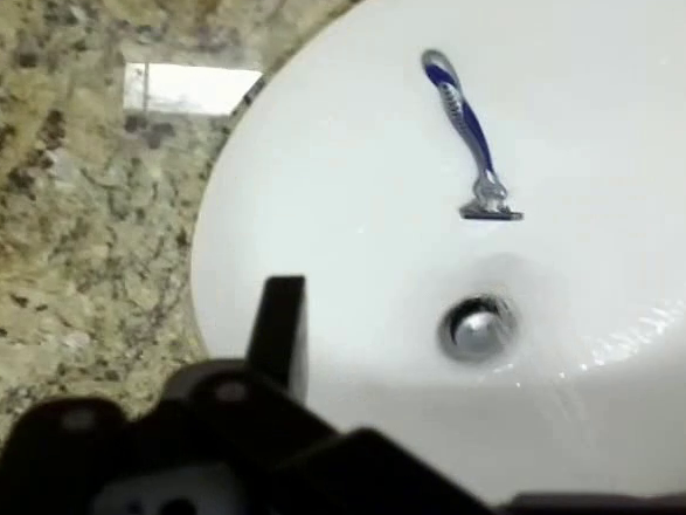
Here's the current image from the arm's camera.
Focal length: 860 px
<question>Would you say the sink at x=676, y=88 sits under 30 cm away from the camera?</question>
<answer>nope</answer>
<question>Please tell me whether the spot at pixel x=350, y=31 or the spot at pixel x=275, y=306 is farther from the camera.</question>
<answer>the spot at pixel x=350, y=31</answer>
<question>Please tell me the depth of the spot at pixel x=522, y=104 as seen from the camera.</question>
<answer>about 40.2 cm</answer>
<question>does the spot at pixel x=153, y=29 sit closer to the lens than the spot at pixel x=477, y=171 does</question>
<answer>yep</answer>
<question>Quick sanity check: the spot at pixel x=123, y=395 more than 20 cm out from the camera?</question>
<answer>yep</answer>
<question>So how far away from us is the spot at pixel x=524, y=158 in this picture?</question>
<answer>about 41.9 cm</answer>
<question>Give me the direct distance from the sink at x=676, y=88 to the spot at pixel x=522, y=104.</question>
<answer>about 7.8 cm</answer>
